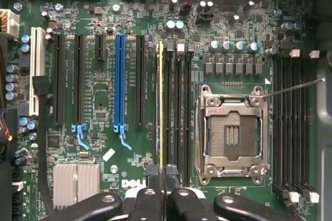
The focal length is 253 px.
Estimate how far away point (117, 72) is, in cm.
25.1
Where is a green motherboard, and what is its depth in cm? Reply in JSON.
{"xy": [95, 124], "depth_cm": 25.7}
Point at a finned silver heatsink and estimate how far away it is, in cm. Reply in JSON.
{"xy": [76, 182], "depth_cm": 24.7}
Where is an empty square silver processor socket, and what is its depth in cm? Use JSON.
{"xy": [231, 135], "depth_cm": 25.8}
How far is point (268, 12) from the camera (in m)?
0.27
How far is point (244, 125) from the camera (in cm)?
25.9
